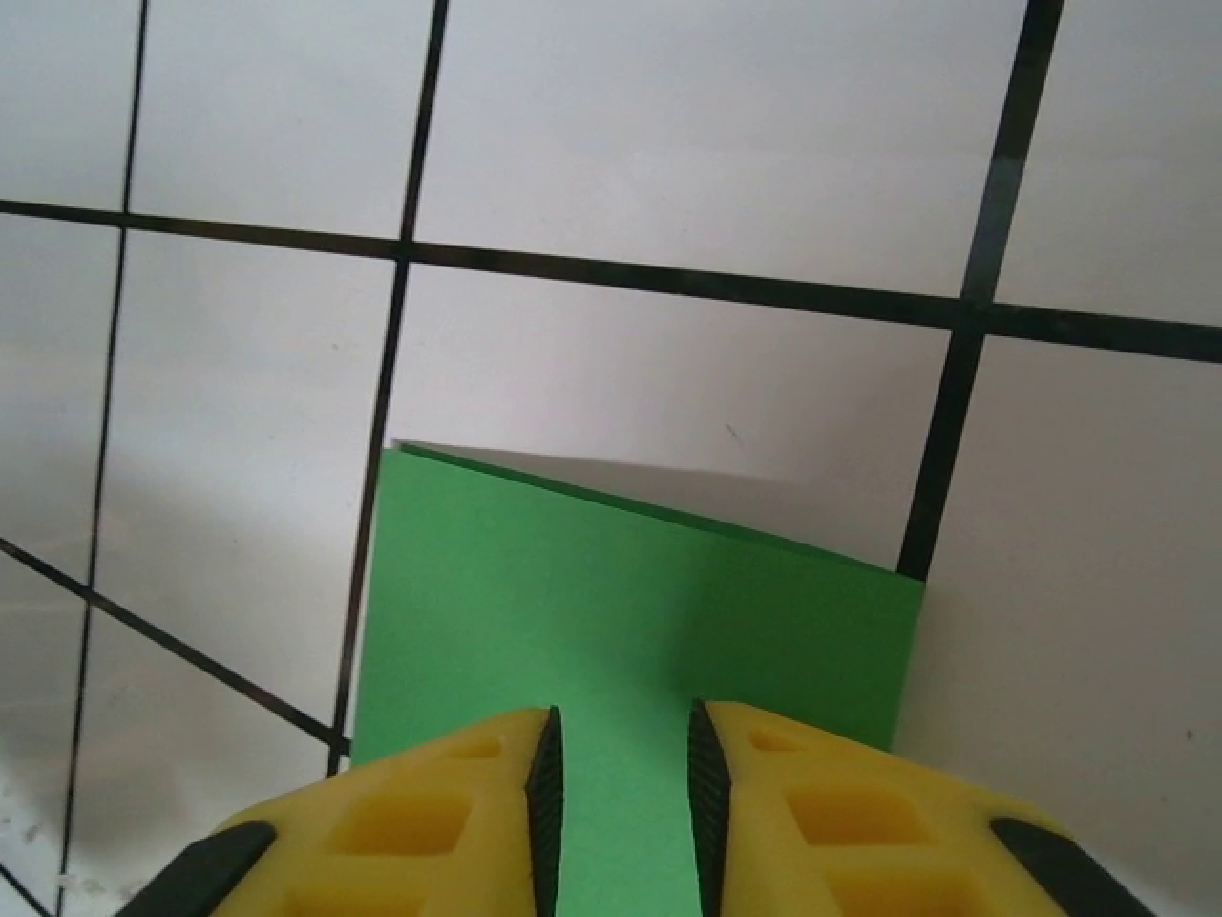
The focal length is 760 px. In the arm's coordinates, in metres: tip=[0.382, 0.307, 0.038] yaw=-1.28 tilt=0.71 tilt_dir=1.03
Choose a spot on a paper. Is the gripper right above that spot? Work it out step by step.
Paper: at (631, 612)
Spot straight below the gripper: (696, 704)
Offset right in the picture ≈ -0.011 m
Offset up in the picture ≈ 0.013 m
Picture right, in the arm's axes = (cos(yaw), sin(yaw)) = (cos(-1.28), sin(-1.28)) = (0.287, -0.958)
Picture up, in the arm's axes = (-sin(yaw), cos(yaw)) = (0.958, 0.287)
Move = offset right × picture right + offset up × picture up = -0.011 × (0.287, -0.958) + 0.013 × (0.958, 0.287) = (0.009, 0.014) m
Target = tip + move = (0.382, 0.307) + (0.009, 0.014) = (0.391, 0.321) m
Length of the move = √(0.009² + 0.014²) = 0.017 m
Lined up (within 0.02 m)? 0.017 < 0.02, so yes
